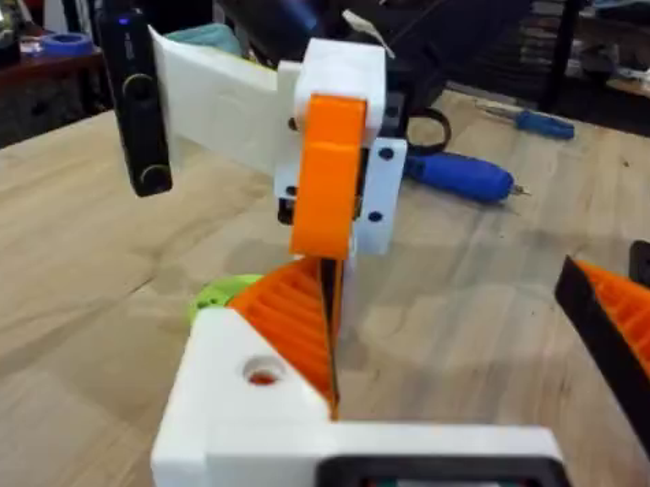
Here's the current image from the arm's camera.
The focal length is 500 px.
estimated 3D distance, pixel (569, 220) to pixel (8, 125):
241cm
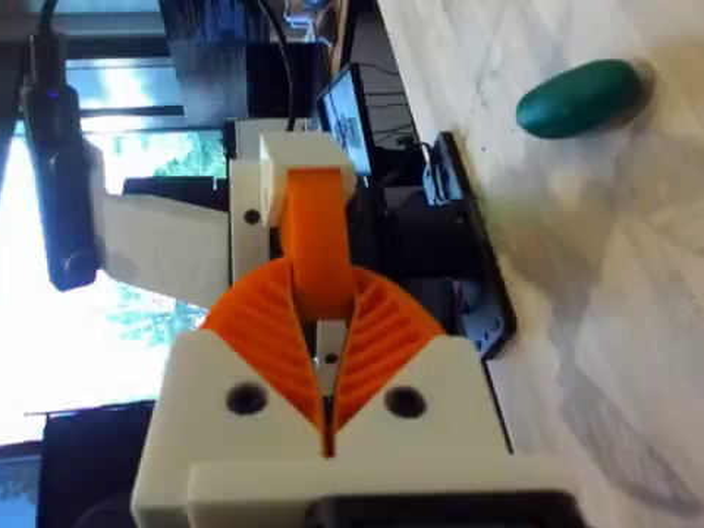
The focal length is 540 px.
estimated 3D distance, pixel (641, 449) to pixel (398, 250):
21cm
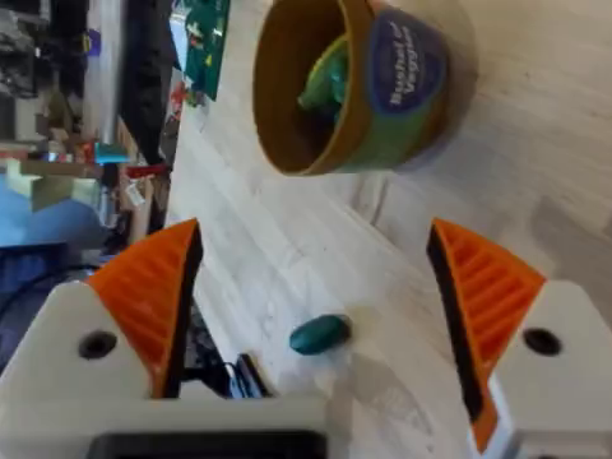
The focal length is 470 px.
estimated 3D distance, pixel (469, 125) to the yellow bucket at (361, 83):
9cm
